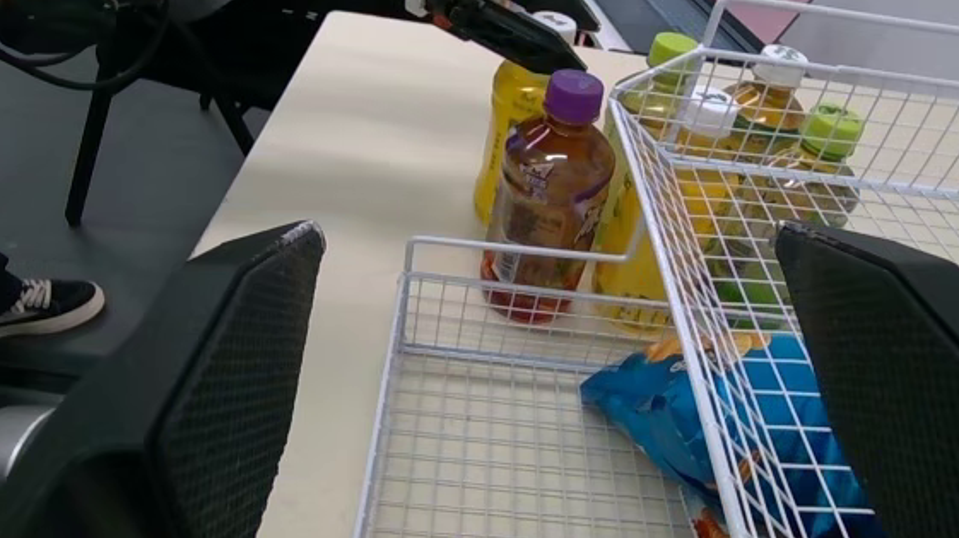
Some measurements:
In a list sorted by increasing x-coordinate, would an object exactly at the image centre come before or after the green cap @ column 831, row 132?
[1] before
[2] after
=> [1] before
If a robot misplaced the green cap @ column 831, row 132 onto the purple-capped bottle @ column 558, row 163's location, which direction in the image fixes it, right or left?
[1] right
[2] left
=> [1] right
